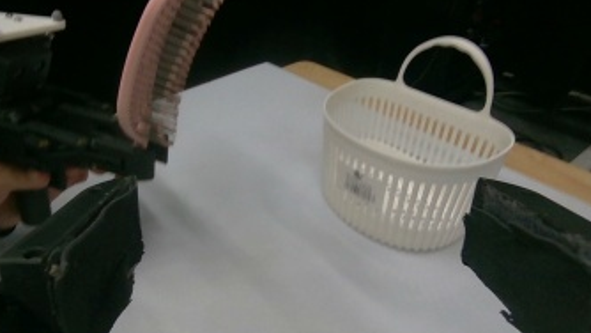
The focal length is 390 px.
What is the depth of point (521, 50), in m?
1.717
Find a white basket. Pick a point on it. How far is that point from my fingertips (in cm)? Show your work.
Where the fingertips would meet: at (293, 197), depth ≈ 11.2 cm
White basket: at (413, 146), depth ≈ 39.6 cm
Forward = object depth - fingertip depth = 39.6 - 11.2 = 28.4 cm
Right of the fingertips ≈ 14.6 cm
Down from the fingertips ≈ -3.6 cm
Total distance = √(forward² + right² + down²) = √(28.4² + 14.6² + (-3.6)²) = 32.1 cm
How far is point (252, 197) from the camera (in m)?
0.410
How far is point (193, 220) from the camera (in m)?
0.385
